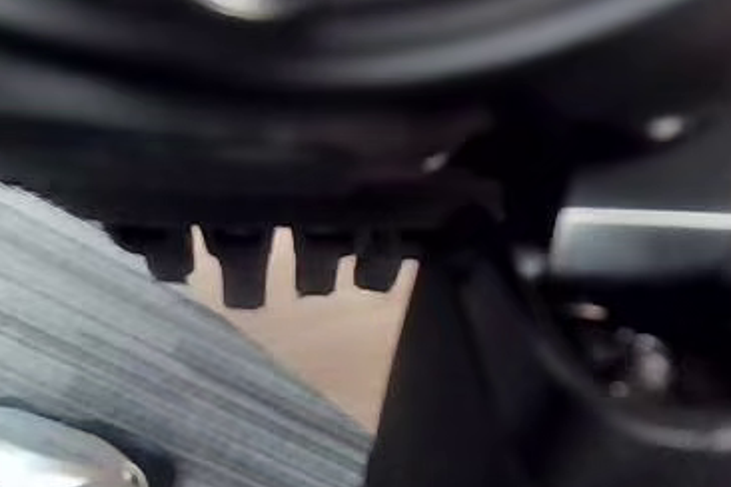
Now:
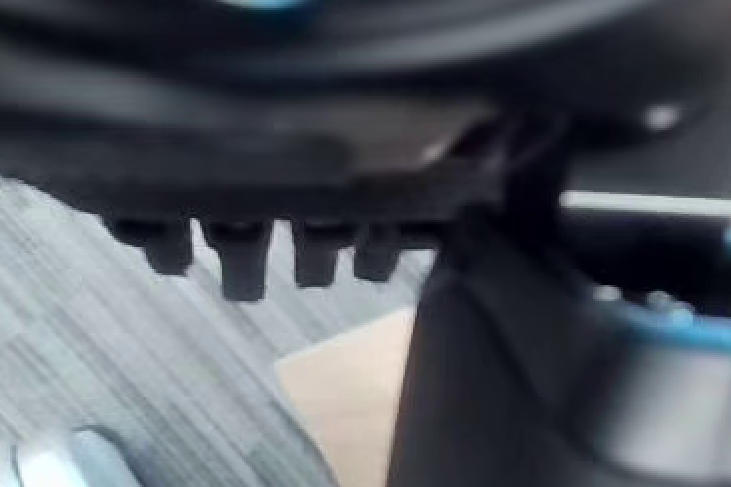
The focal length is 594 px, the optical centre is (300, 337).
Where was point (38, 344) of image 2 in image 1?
out of view
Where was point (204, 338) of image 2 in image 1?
[87, 259]
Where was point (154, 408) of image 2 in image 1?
[64, 339]
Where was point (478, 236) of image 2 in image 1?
on the gripper
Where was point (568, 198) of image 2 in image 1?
moved
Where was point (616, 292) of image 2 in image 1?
moved
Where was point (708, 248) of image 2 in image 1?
on the gripper
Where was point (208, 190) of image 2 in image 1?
on the gripper
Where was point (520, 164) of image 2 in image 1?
on the gripper
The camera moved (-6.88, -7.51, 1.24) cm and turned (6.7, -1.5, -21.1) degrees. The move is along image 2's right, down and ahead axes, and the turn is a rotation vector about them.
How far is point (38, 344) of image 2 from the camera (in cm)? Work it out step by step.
Match in image 1: out of view, so can't triangulate
Depth: about 52.4 cm
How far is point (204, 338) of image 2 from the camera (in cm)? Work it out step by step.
Match in image 1: (87, 259)
Lens distortion: small
With the camera's turn undone = (87, 259) rotated by (-6.7, 1.5, 21.1) degrees = (136, 261)
Parallax in y = 261 - 338 = -77 px
Pixels from centre = 261 - 337 = -76 px
Depth = (focal length * move down - pixels from centre * move ahead) / parallax = (594 * (-7.51) - (-76) * 1.24) / (-77) = (-4460.94 - (-94.24)) / (-77) = -4366.7 / (-77) = 56.7 cm
